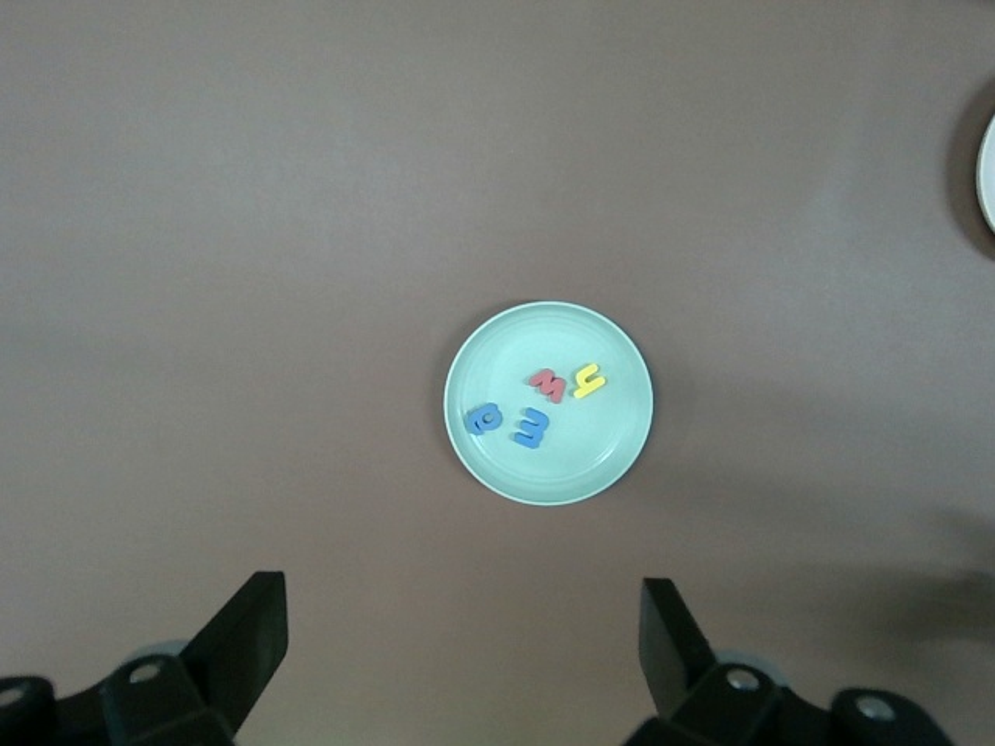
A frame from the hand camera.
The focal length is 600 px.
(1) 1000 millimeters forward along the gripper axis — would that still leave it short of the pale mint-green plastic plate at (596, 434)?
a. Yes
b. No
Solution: b. No
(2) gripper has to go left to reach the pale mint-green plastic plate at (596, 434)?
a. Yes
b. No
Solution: b. No
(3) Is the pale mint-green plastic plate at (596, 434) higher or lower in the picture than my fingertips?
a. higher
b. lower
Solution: a. higher
